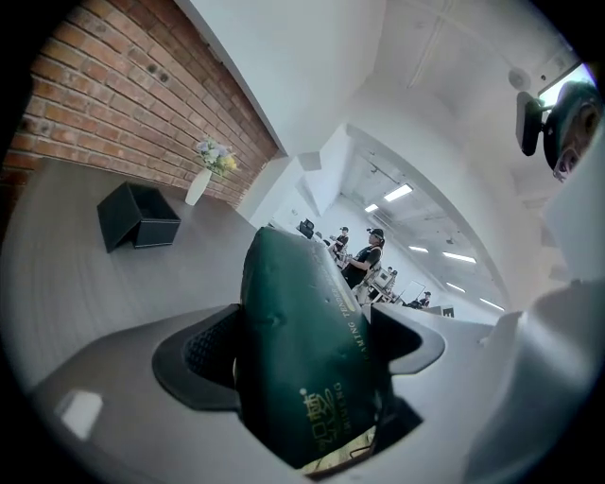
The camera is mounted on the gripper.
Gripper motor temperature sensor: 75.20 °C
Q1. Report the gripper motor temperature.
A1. 75.20 °C

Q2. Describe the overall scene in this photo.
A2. A wide, round fisheye view shows a gripper holding an item above a grey tabletop, with an open box and a vase of flowers nearby. A brick wall stands on one side, and beyond the table is a white room with ceiling lights. Several people are working in the background.

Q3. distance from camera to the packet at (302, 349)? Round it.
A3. about 0.07 metres

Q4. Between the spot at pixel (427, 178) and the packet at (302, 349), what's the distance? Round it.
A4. about 1.70 metres

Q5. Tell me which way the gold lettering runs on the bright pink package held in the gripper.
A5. The package in the gripper is dark green rather than pink, and its gold lettering runs at a slant near the lower end and along one side.

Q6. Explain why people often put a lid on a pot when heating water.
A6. A lid traps heat and steam, so the water boils faster and uses less energy.

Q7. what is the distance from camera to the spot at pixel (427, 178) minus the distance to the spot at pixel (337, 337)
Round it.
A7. about 1.00 metres

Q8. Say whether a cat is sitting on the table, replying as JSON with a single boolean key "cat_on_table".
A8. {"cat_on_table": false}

